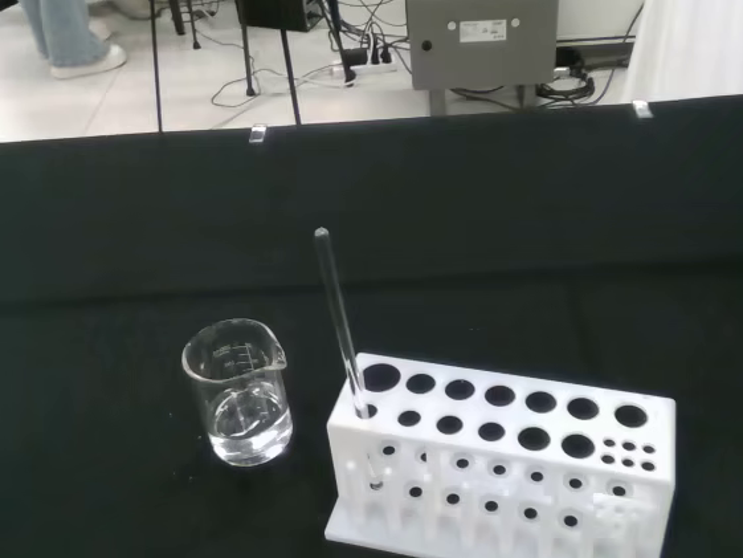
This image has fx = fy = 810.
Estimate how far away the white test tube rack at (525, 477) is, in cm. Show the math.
Physical size ≈ 22.5 cm
Opposite edges: (332, 449), (671, 499)
Size in pixels = √((671 - 332)² + (499 - 449)²) = 343 px
Depth = focal length · physical size / size in pixels = 810 · 22.5 / 343 = 53.1 cm
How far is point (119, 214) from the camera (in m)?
0.913
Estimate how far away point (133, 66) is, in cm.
300.4
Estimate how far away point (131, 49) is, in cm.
312.1
